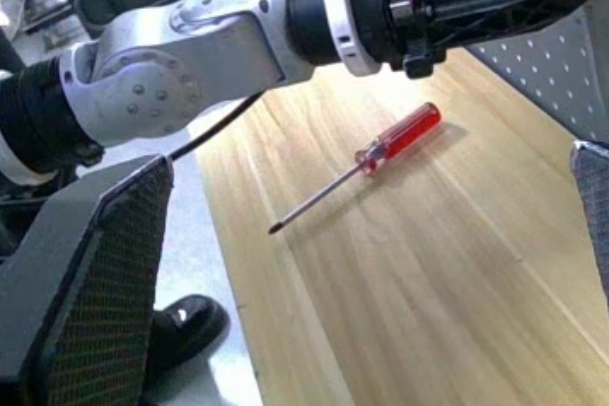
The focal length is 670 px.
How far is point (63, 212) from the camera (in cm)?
7.7
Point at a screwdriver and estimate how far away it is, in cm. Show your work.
Pixel: (386, 145)
Edge pixels: (269, 233), (437, 110)
Span in pixels = sqrt((437 - 269)^2 + (233 - 110)^2) = 208 px
Actual span ≈ 17.5 cm
Distance = focal length * actual span / span in pixels = 670 * 17.5 / 208 = 56.4 cm
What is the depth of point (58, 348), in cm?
6.2
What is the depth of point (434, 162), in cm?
55.1
